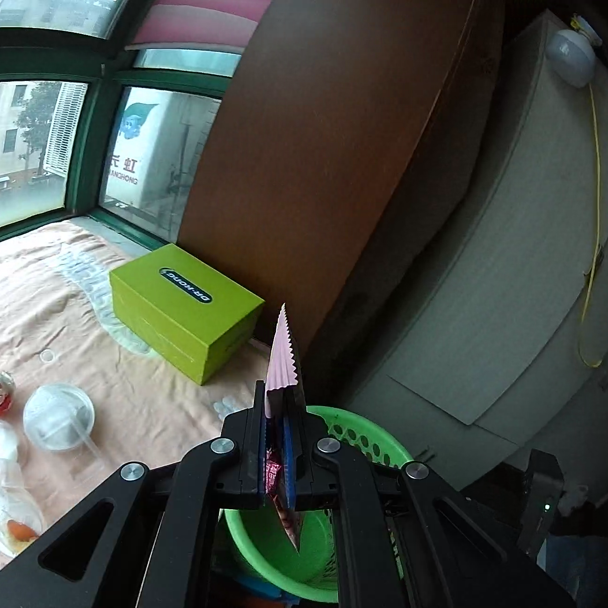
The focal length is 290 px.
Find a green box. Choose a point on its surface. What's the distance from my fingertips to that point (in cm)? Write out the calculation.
Where the fingertips would meet: pixel (269, 393), depth ≈ 13.1 cm
Green box: pixel (186, 307), depth ≈ 38.1 cm
Forward = object depth - fingertip depth = 38.1 - 13.1 = 25.0 cm
Right of the fingertips ≈ -11.3 cm
Down from the fingertips ≈ -4.9 cm
Straight-line distance = √(forward² + right² + down²) = √(25.0² + (-11.3)² + (-4.9)²) = 27.9 cm
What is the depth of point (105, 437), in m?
0.280
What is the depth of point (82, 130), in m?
0.526
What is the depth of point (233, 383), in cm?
42.2
